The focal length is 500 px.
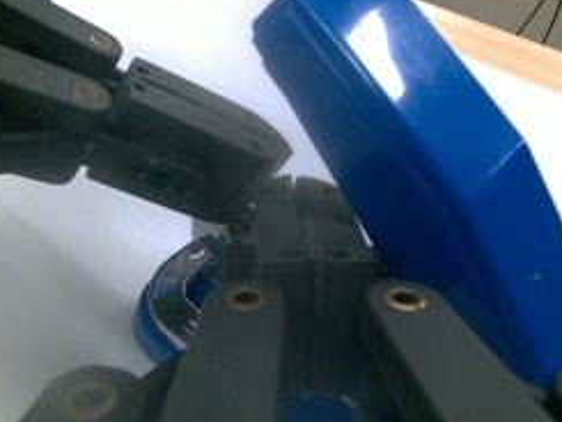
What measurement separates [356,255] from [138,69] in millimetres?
63

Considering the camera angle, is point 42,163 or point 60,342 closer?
point 42,163

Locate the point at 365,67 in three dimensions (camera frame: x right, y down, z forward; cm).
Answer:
(1.2, -2.0, 7.0)

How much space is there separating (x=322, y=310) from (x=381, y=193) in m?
0.02

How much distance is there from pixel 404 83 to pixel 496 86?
203 millimetres

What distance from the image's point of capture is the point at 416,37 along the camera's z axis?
7.3cm

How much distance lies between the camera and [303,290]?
0.220 ft

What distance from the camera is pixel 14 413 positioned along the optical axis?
0.12m

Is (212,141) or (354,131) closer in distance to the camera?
(354,131)

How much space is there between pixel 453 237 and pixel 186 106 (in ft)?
0.20

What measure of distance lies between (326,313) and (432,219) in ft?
0.06

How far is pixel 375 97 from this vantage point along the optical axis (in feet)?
0.23

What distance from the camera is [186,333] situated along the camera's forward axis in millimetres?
119

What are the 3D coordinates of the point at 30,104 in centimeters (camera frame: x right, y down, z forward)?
(-4.2, -1.8, 8.0)

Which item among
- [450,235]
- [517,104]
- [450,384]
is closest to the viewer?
[450,384]

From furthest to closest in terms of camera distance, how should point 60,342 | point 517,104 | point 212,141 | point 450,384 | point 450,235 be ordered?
1. point 517,104
2. point 60,342
3. point 212,141
4. point 450,235
5. point 450,384

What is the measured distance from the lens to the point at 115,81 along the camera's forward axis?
0.10 metres

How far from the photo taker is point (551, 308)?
2.86 inches

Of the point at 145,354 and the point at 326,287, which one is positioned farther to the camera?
the point at 145,354

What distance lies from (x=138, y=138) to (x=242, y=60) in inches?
6.11

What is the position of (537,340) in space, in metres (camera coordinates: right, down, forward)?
(0.035, 0.017, 0.071)

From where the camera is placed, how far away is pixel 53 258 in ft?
0.49

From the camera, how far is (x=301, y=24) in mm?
73
